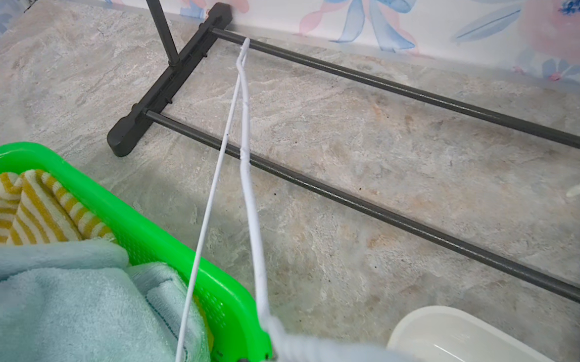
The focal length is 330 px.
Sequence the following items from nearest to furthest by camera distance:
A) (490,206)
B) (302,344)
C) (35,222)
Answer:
(302,344), (35,222), (490,206)

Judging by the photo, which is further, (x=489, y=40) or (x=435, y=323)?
(x=489, y=40)

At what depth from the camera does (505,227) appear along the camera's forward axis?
1.295ft

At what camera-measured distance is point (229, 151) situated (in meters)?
0.43

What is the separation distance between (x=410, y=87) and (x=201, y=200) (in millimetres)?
323

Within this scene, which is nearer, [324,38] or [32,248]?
[32,248]

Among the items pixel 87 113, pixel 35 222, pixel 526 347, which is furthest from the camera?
pixel 87 113

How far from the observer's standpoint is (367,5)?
0.52m

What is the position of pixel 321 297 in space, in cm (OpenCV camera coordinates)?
(3.2, 11.7, 35.5)

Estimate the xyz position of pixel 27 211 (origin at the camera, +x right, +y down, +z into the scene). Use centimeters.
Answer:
(-26.8, 2.9, 32.0)

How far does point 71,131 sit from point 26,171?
0.547ft

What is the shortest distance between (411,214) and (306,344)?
1.165ft

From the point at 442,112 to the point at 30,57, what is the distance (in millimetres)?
681

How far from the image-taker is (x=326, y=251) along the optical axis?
38.0 cm

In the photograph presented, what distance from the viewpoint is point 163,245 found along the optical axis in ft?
0.92

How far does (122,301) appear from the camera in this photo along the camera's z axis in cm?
24.6

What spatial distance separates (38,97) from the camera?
0.51 metres

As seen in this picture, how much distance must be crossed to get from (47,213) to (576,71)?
0.70m

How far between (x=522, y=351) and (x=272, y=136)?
13.26 inches

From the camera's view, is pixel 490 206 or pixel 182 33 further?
pixel 182 33

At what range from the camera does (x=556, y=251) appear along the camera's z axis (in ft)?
1.25

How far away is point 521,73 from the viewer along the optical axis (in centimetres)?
52.9

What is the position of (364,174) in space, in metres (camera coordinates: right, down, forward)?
(0.093, -0.007, 0.432)
